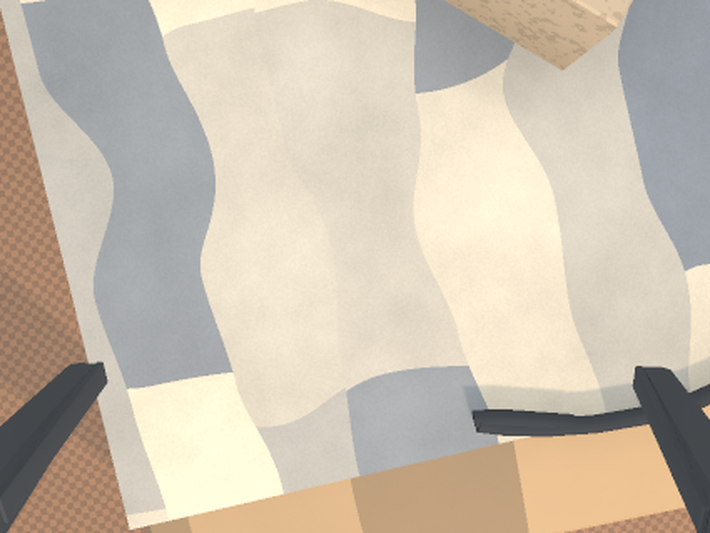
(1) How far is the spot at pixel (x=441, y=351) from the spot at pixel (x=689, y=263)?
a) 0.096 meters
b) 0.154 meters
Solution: a
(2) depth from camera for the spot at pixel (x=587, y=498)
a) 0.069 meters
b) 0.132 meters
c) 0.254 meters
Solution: c
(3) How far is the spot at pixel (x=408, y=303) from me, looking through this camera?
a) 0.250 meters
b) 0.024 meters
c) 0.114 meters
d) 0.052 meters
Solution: a
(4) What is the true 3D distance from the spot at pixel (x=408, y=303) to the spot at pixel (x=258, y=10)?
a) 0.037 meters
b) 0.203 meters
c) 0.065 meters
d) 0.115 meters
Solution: d
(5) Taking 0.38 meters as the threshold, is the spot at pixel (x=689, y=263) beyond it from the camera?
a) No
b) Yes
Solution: a
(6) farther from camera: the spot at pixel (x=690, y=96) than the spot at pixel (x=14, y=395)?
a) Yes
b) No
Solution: b
